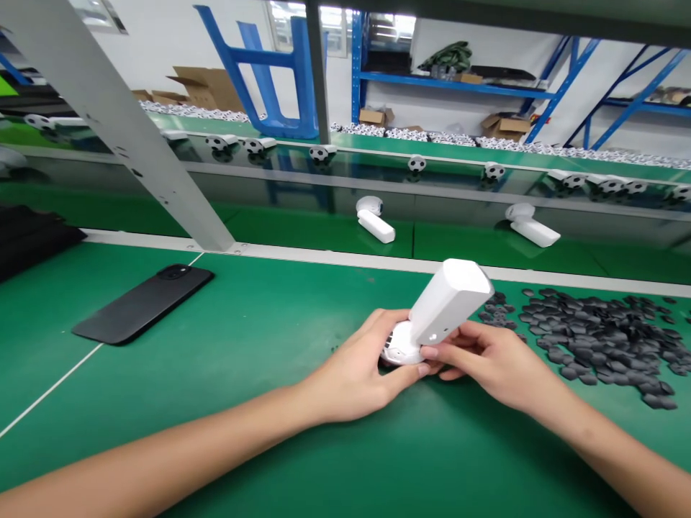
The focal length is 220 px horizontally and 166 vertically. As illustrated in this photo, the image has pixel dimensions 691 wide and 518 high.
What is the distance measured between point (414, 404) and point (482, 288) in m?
0.211

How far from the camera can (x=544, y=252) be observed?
0.456 meters

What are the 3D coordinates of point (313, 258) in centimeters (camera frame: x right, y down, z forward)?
(-5.1, -0.1, 39.2)

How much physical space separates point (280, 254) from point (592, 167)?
2.573 m

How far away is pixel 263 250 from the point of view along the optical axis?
42.6cm

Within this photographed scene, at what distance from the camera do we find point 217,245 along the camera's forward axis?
0.416 meters

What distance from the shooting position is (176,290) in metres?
0.361

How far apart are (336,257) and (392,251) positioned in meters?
0.127

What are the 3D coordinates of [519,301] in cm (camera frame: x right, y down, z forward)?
(28.6, 9.4, 32.6)

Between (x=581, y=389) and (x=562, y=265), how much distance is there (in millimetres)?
311

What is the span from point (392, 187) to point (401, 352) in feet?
2.543

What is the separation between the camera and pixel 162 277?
382 mm

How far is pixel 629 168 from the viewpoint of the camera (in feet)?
4.715

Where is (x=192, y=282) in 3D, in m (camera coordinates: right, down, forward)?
(-0.222, 0.047, 0.373)

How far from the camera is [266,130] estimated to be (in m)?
1.018

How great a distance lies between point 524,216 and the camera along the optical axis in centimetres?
46.4

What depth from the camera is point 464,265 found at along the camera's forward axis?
15.7 centimetres
